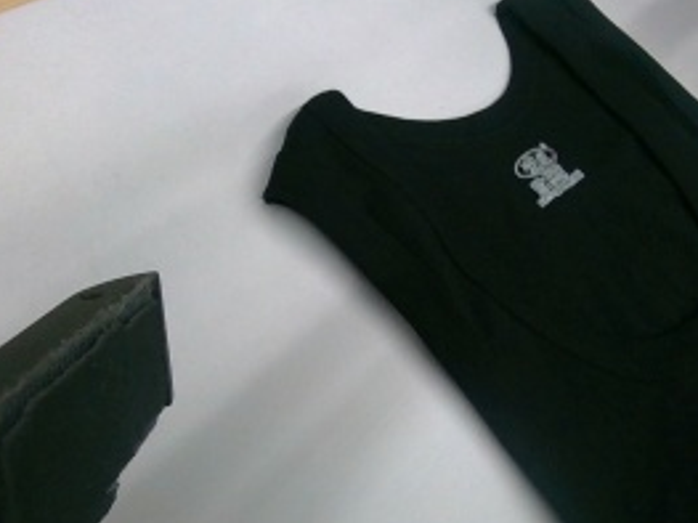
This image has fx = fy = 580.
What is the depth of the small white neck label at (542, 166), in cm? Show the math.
Actual size ~ 2.3 cm
Endpoints: (530, 150), (563, 192)
Size in pixels = sqrt((563 - 530)**2 + (192 - 150)**2) = 53 px
Depth = focal length * actual size / size in pixels = 580 * 2.3 / 53 = 25.2 cm
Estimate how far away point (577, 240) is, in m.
0.23
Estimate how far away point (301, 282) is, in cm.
19.5
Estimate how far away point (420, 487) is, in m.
0.18
